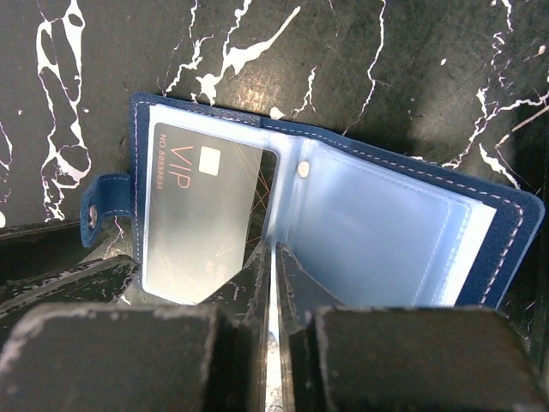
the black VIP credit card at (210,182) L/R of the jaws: Left.
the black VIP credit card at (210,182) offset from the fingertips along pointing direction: 2.1 cm.
